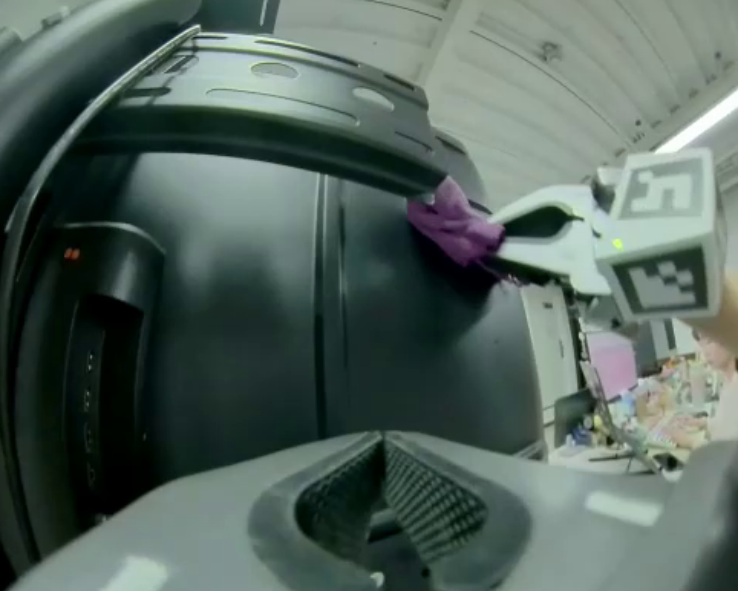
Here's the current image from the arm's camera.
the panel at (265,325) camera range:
14.7 cm
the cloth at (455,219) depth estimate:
20.2 cm
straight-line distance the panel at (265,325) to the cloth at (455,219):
18.2 cm
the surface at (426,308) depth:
20.2 cm
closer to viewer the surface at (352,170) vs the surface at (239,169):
the surface at (352,170)
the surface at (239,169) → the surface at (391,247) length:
15.7 cm
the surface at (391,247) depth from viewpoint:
21.2 cm
